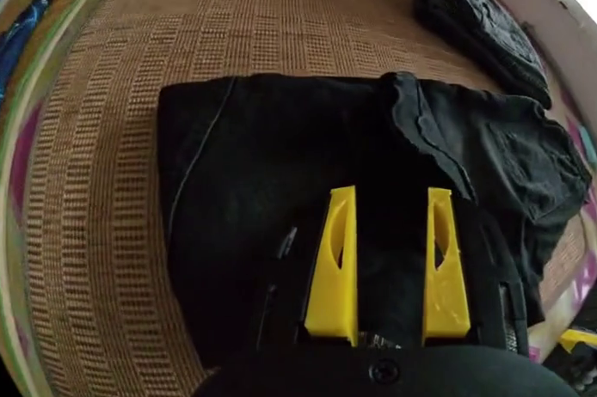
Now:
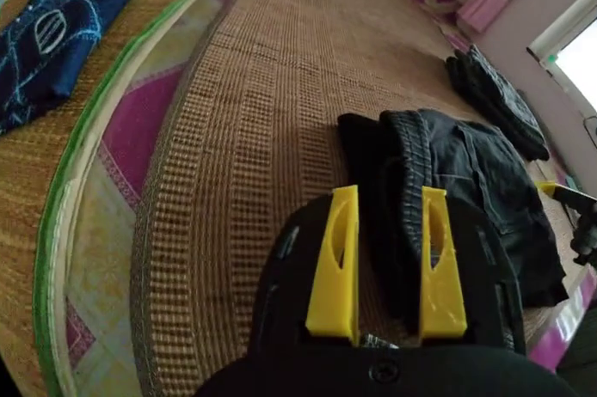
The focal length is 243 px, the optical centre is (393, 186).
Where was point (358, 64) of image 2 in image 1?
[247, 4]
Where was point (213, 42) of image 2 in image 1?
[79, 44]
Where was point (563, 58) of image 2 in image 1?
out of view
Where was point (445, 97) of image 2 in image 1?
[391, 25]
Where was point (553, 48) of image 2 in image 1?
out of view
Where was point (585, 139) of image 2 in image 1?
out of view
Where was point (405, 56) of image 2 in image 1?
out of view
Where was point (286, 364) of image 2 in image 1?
on the gripper
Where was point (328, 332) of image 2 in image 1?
on the gripper
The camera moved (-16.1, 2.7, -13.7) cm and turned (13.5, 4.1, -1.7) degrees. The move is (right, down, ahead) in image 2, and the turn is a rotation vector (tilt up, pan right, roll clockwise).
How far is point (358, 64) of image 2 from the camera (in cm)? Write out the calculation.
Same point in image 1: (247, 4)
Lens distortion: too large to triangulate
Estimated depth ≈ 43.8 cm
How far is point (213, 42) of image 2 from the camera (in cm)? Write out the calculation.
Same point in image 1: (79, 44)
Lens distortion: too large to triangulate
Estimated depth ≈ 24.8 cm
